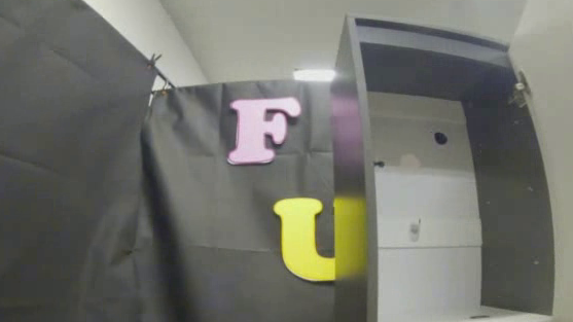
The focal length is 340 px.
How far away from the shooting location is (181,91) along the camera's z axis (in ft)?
4.910

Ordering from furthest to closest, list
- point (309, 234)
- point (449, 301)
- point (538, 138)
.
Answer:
1. point (309, 234)
2. point (449, 301)
3. point (538, 138)

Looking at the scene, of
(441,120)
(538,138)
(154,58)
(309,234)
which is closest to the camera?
(538,138)

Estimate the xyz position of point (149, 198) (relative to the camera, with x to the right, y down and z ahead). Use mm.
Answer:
(-517, 142, 1159)

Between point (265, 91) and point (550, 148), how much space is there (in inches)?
48.65

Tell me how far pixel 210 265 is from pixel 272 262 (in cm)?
21.2

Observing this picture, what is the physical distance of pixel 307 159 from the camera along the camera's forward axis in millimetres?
1292

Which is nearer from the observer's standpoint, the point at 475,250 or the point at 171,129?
the point at 475,250

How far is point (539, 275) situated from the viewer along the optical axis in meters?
0.479

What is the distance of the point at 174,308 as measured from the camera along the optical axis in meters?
0.954

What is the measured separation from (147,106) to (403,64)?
112.5 centimetres

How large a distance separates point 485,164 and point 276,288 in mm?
770

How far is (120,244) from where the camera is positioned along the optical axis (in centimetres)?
97.5

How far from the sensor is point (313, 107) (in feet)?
4.720

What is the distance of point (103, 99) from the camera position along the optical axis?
1.068 metres

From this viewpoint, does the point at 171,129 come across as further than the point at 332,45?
No

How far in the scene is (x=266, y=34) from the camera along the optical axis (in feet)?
9.921

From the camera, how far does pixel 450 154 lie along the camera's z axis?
2.759 feet

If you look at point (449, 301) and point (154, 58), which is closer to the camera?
point (449, 301)

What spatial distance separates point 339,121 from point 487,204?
45.2cm

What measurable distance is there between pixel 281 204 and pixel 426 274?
0.593 meters

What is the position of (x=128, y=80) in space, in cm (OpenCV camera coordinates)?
(-66.3, -42.1, 126.3)

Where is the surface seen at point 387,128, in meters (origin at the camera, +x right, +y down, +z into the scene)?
(0.274, -0.110, 0.874)
